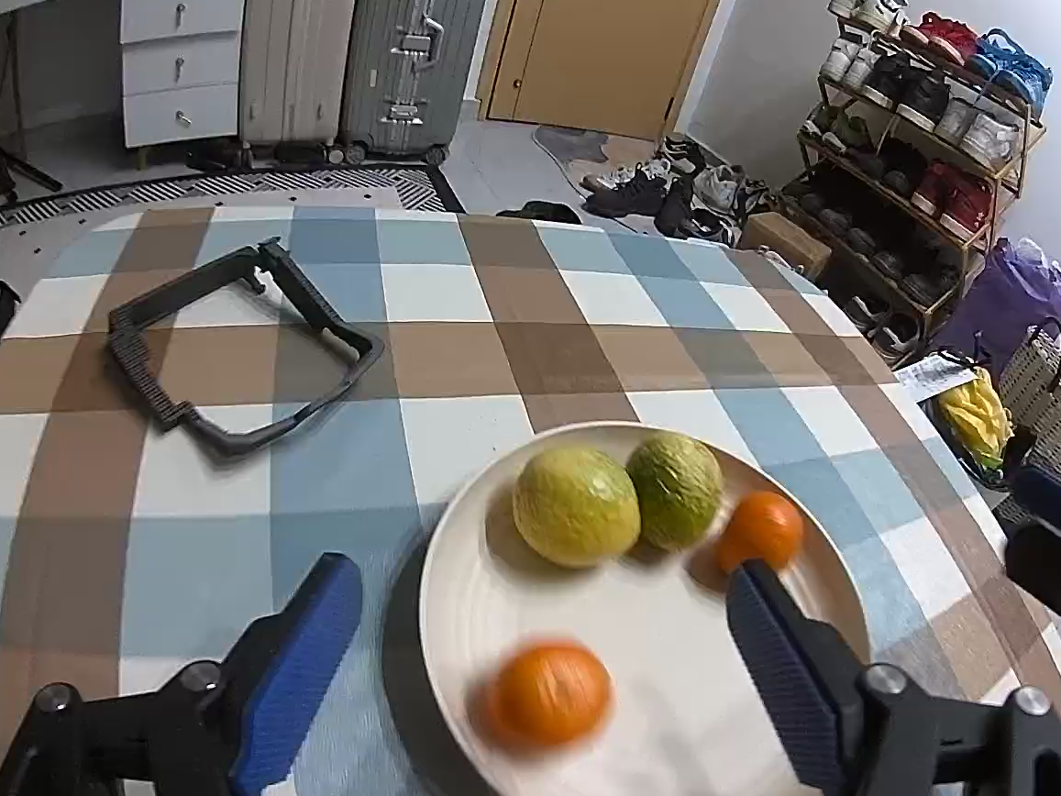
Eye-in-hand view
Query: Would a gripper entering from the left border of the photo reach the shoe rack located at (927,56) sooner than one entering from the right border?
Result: no
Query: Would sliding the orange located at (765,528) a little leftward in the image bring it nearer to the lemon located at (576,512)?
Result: yes
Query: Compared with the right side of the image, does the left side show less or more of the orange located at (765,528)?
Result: less
